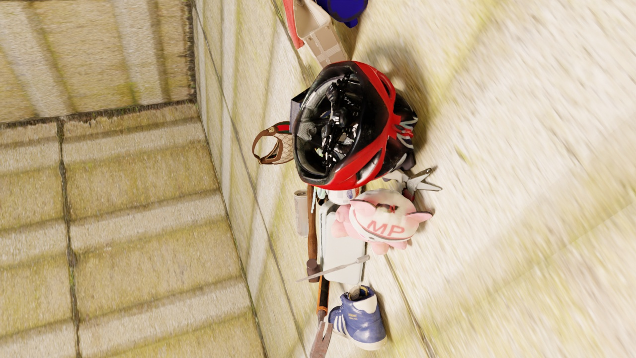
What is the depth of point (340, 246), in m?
0.996
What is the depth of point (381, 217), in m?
0.781
